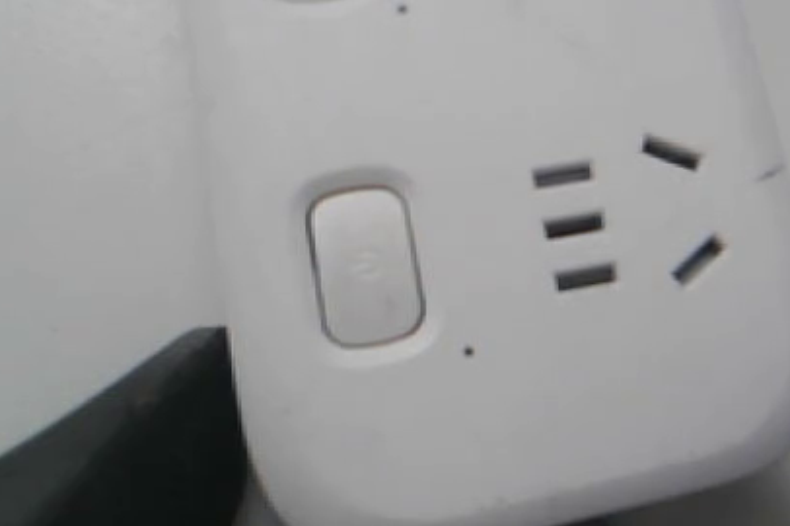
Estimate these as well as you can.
To widen the gap between the power strip and the switch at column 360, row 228 by nudging only the switch, which side of the switch do you touch, right or left, in the camera's view?
right
If this photo were printed on thin paper and viewed through the back against a light, would the power strip appear to the right or left of the switch?
left
